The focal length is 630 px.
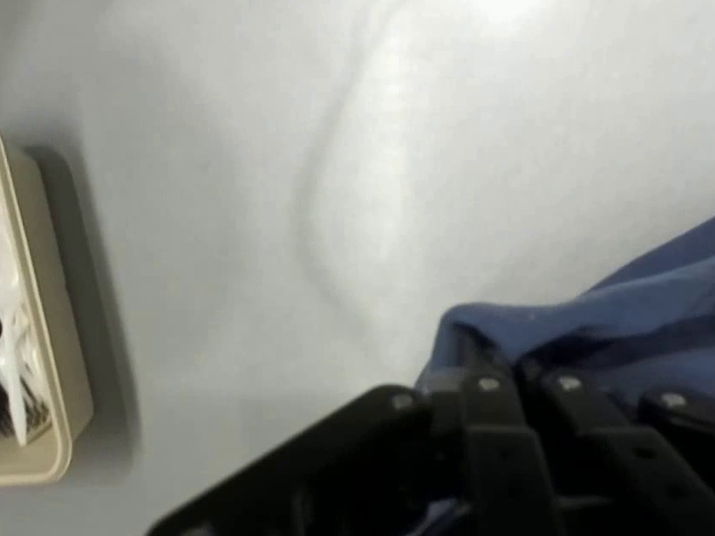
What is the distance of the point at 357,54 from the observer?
0.33 meters

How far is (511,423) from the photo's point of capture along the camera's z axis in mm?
108

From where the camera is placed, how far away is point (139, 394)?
41.0 centimetres

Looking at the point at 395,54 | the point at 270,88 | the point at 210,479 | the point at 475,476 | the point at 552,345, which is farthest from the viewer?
the point at 210,479

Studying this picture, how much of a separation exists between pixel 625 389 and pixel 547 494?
89 mm

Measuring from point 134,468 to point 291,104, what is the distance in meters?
0.26

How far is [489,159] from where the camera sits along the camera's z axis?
0.31 meters

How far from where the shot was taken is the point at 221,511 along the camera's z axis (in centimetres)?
9.2

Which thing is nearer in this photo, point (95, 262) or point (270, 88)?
point (270, 88)

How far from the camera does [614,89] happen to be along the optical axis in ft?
0.92

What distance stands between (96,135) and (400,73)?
0.20 m

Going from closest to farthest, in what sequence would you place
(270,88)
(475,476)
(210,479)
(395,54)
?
(475,476) → (395,54) → (270,88) → (210,479)

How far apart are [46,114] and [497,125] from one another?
0.960 ft

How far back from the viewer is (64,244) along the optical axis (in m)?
0.42

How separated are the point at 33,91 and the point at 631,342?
40.2 centimetres

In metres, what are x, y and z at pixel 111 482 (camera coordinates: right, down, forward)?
(-0.168, 0.147, 0.429)

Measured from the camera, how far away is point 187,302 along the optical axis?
0.39m

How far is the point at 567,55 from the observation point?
11.27 inches

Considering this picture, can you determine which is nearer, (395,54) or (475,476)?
(475,476)

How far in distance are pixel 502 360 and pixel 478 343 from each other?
0.42 inches

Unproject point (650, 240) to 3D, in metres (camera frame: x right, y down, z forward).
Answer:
(0.134, -0.012, 0.282)

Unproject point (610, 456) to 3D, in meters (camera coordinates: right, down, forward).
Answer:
(0.039, 0.029, 0.095)

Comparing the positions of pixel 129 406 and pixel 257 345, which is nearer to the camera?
pixel 257 345
